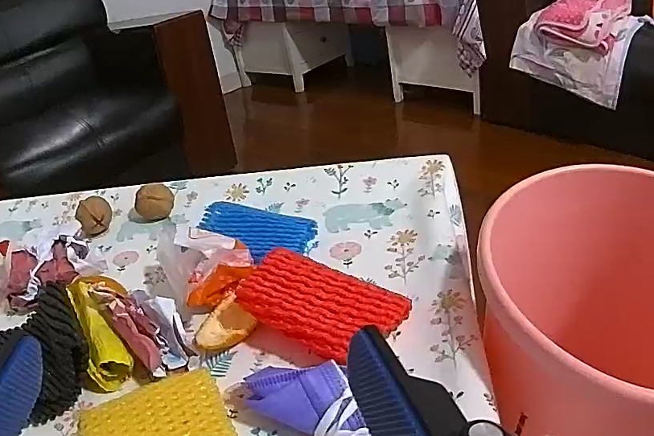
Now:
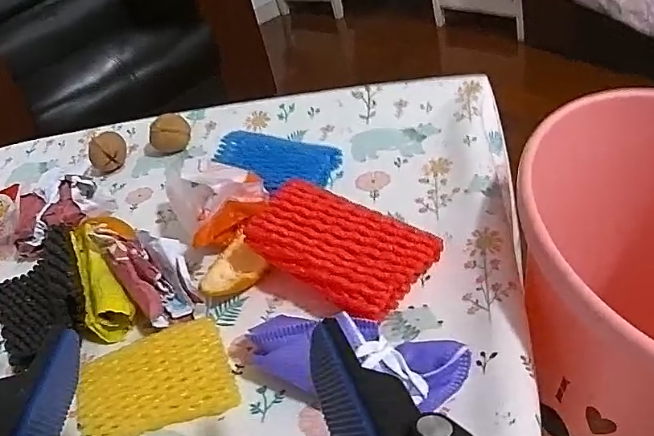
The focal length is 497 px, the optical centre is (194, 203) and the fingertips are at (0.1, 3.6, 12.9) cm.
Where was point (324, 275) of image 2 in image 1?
[309, 331]
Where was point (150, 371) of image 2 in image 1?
[152, 415]
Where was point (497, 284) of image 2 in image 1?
[460, 336]
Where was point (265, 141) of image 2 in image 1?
[245, 212]
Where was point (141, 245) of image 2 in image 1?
[137, 303]
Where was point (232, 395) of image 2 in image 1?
[230, 435]
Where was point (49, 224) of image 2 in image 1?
[43, 280]
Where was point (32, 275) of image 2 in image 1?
[27, 327]
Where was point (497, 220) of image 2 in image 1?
[459, 283]
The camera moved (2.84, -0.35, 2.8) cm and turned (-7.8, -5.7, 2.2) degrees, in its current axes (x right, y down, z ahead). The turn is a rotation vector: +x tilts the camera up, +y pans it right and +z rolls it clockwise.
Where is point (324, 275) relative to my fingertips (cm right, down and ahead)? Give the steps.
Match in image 1: (309, 331)
Lens distortion: small
Without the rotation = (309, 331) rotated by (7.8, 5.7, -2.2) degrees = (363, 258)
Shift in x = 363 - 324 = 39 px
Pixels from centre = 363 - 194 = 169 px
Depth = (focal length * move right - pixels from centre * move ahead) / shift = (497 * 2.84 - 169 * 2.8) / 39 = (1411.48 - 473.2) / 39 = 938.28 / 39 = 24.1 cm
Right of the camera ~ 6.5 cm
Down from the camera ~ 3.6 cm
Offset = (right, down, depth) - fingertips = (6.5, 3.6, 24.1) - (0.1, 3.6, 12.9) = (6.4, 0.0, 11.2) cm
Between the fingers? no
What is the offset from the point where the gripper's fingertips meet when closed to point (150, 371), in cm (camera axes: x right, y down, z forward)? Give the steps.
Match in image 1: (152, 415)
Lens distortion: significant, but it mostly cancels in the depth
Without the rotation = (152, 415) rotated by (7.8, 5.7, -2.2) degrees = (209, 339)
Shift in x = 209 - 150 = 59 px
Pixels from centre = 209 - 194 = 15 px
Depth = (focal length * move right - pixels from centre * move ahead) / shift = (497 * 2.84 - 15 * 2.8) / 59 = (1411.48 - 42) / 59 = 1369.48 / 59 = 23.2 cm
Right of the camera ~ -2.2 cm
Down from the camera ~ 8.2 cm
Offset = (right, down, depth) - fingertips = (-2.2, 8.2, 23.2) - (0.1, 3.6, 12.9) = (-2.3, 4.6, 10.3) cm
Between the fingers? no
